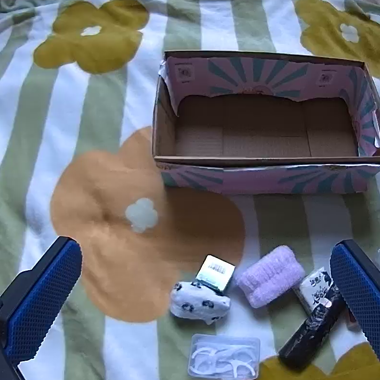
<question>From the camera, how far is pixel x=146, y=186, in centimetres?</question>
<answer>42.9 centimetres</answer>
<question>How far back from the lens is pixel x=238, y=16, in centimetres?</question>
<answer>56.1 centimetres</answer>
<question>How far into the scene is pixel x=117, y=254, counting from the camera, in centimetres?</question>
<answer>40.0 centimetres</answer>
<question>In this picture, how far from the camera is pixel x=51, y=199, in centimetres?</question>
<answer>42.5 centimetres</answer>
